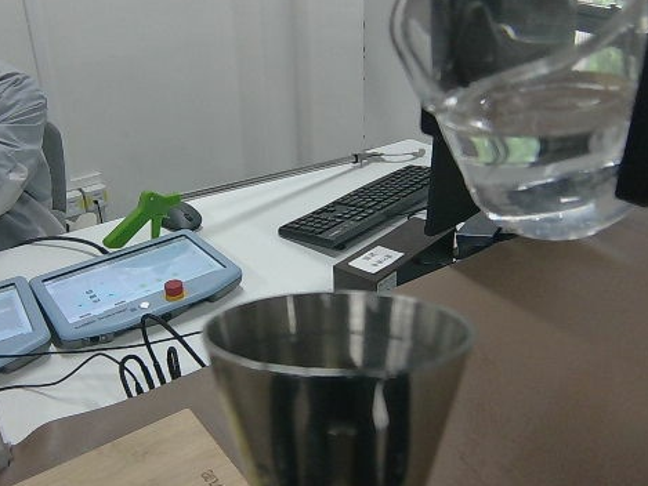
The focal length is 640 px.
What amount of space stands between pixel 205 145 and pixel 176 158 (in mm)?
147

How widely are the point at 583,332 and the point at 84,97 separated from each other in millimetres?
2196

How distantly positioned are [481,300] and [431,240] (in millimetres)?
250

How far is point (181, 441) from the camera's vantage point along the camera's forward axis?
583 millimetres

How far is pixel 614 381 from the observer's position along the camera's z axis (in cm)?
67.4

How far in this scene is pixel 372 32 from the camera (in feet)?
7.515

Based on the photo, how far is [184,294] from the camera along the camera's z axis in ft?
3.225

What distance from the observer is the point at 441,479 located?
56.1 centimetres

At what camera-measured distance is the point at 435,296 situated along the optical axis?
0.827 metres

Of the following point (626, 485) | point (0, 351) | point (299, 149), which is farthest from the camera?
point (299, 149)

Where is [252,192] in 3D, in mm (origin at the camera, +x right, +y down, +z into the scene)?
(-163, -114, 1443)

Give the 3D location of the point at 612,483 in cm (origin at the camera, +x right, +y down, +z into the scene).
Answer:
(23.8, 19.9, 55.6)

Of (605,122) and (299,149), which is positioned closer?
(605,122)

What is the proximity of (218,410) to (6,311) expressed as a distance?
490 millimetres

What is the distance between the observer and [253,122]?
9.398 feet

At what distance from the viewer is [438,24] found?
0.491ft

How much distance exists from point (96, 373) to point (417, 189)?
0.762m

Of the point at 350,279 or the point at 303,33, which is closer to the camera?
the point at 350,279

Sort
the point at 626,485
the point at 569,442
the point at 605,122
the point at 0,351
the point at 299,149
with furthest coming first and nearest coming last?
the point at 299,149 → the point at 0,351 → the point at 569,442 → the point at 626,485 → the point at 605,122

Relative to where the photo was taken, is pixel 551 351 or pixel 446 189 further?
pixel 446 189

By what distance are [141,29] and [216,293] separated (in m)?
1.826

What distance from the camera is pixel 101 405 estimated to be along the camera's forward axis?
2.614ft

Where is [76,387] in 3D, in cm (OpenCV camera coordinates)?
(-32.4, 18.9, 83.1)
